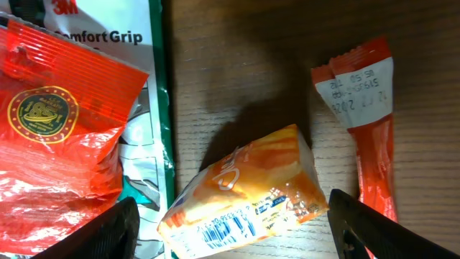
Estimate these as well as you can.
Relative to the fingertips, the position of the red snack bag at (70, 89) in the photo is higher.
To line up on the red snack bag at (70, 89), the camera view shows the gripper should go up.
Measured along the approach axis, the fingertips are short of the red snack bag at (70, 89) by 3 centimeters.
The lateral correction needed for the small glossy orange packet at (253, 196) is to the right.
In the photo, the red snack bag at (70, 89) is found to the left of the gripper.
